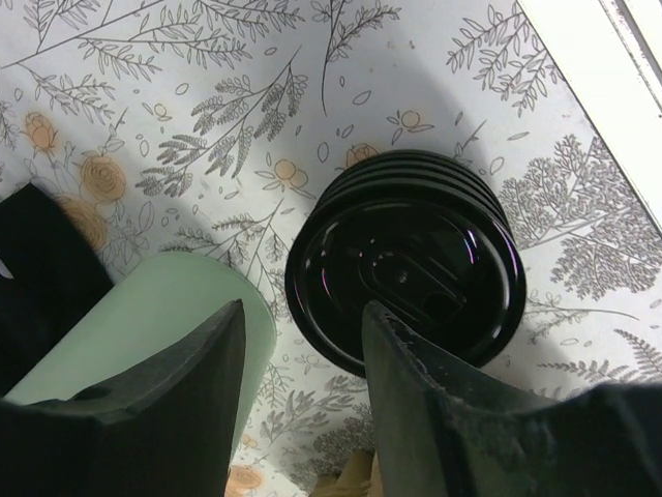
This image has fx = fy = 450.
Give me the range from the camera to the surface at (392, 144).
1: 80mm
2: 128mm
3: 207mm

3

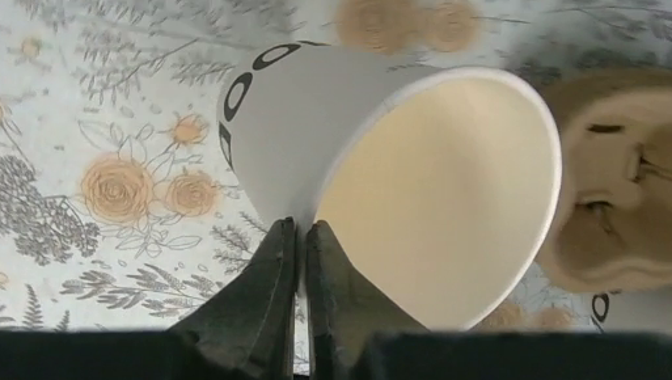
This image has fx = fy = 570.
Give me the range from the camera to the surface at (609, 308).
1: 247mm
2: 360mm
3: 169mm

2

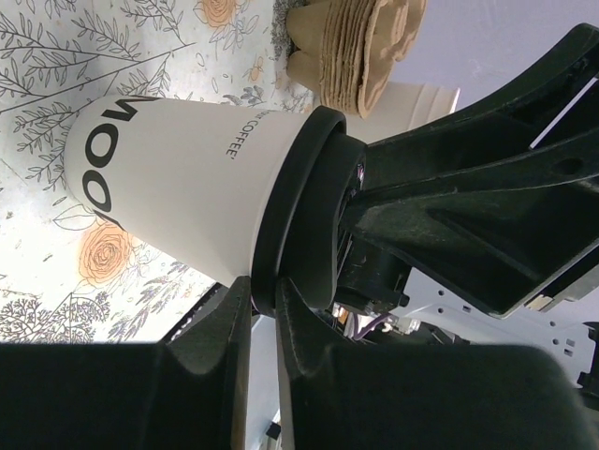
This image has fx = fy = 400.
Give me the range from the camera to the surface at (252, 421).
1: 3573mm
2: 1145mm
3: 2023mm
4: 648mm

4

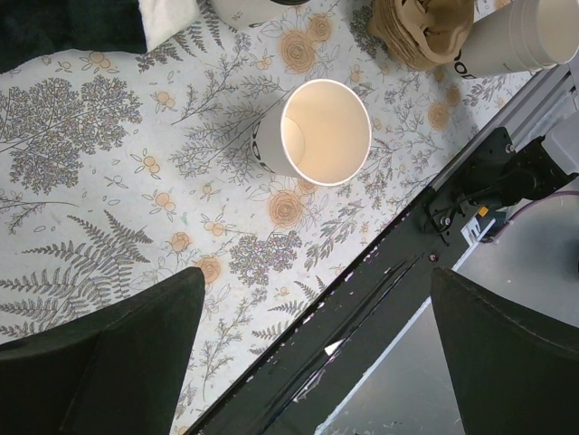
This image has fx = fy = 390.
Give me the range from the camera to the surface at (403, 112).
1: 1047mm
2: 494mm

2

